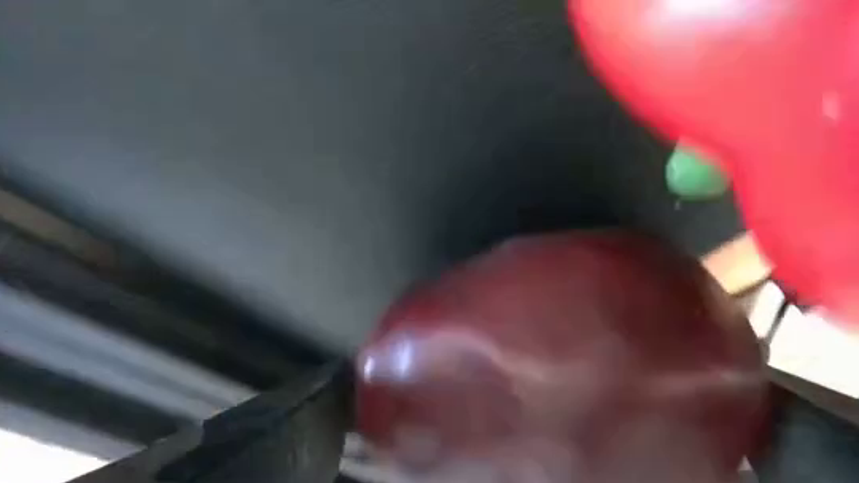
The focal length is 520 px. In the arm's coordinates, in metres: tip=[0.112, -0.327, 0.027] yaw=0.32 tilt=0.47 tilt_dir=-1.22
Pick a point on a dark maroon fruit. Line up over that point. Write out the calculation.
Dark maroon fruit: at (563, 390)
Where the gripper would land: (543, 380)
Gap right in the picture ≈ 0.001 m
Gap up in the picture ≈ 0.024 m
Picture right, in the arm's axes = (cos(yaw), sin(yaw)) = (cos(0.32), sin(0.32)) = (0.949, 0.315)
Picture up, in the arm's axes = (-sin(yaw), cos(yaw)) = (-0.315, 0.949)
Move = gap right × picture right + gap up × picture up = 0.001 × (0.949, 0.315) + 0.024 × (-0.315, 0.949) = (-0.007, 0.023) m
New position = tip + move = (0.112, -0.327) + (-0.007, 0.023) = (0.105, -0.304) m
Distance to move = √((-0.007)² + 0.023²) = 0.024 m
Lined up before the move (within 0.02 m)? 0.024 ≥ 0.02, so no
